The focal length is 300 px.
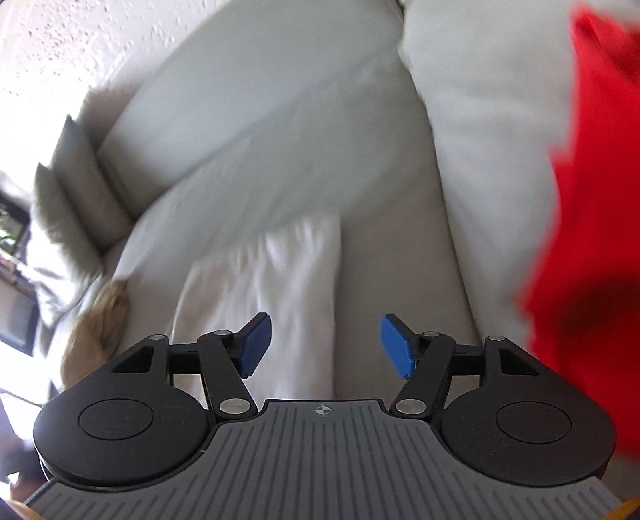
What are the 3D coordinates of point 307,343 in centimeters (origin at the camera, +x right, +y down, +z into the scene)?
(-1.7, 6.8, 22.7)

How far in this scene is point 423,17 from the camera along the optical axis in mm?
307

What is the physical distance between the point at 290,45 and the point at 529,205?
18.29 inches

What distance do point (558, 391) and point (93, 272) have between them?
107.0cm

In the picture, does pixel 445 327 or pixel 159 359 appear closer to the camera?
pixel 159 359

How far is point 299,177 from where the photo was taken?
362 millimetres

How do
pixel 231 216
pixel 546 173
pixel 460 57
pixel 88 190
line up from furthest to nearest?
pixel 88 190
pixel 231 216
pixel 460 57
pixel 546 173

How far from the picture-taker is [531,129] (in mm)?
163

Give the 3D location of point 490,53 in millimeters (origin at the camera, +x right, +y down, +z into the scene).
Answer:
(152, -190, 202)

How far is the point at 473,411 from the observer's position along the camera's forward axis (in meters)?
0.053

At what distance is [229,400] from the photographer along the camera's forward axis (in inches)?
2.33

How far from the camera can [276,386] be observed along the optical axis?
0.219 meters

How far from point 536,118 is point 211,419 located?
244 millimetres

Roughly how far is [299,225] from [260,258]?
0.057 m

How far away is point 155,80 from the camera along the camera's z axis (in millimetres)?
517

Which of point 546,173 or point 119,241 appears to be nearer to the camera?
point 546,173

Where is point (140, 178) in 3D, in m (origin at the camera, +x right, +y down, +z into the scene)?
(-0.546, -0.226, 0.722)

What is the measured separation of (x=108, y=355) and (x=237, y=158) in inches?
16.58

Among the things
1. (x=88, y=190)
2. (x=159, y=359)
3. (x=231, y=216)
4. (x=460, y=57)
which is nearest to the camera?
(x=159, y=359)

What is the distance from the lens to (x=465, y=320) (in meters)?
0.172

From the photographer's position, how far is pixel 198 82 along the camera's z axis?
49.9cm

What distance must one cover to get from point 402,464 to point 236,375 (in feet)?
0.152
